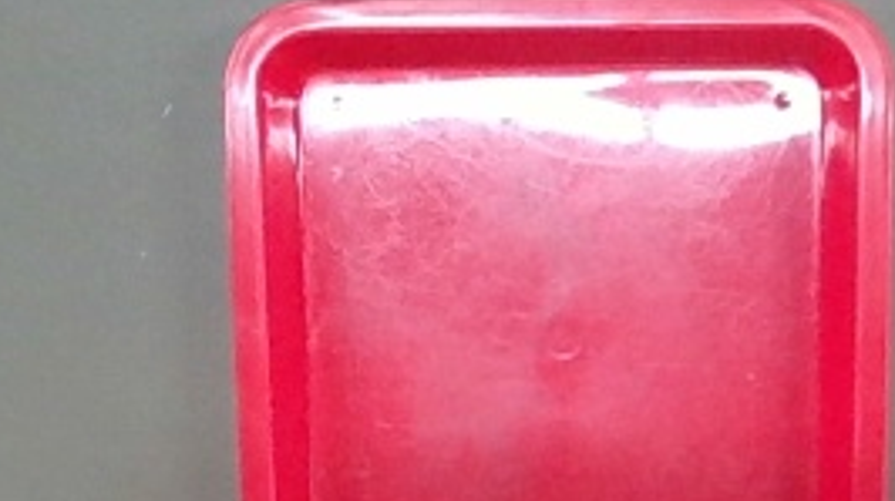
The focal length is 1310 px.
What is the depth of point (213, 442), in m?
0.564
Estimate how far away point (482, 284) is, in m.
0.550
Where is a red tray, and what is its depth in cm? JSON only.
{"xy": [566, 243], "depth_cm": 54.7}
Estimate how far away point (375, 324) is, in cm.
55.3
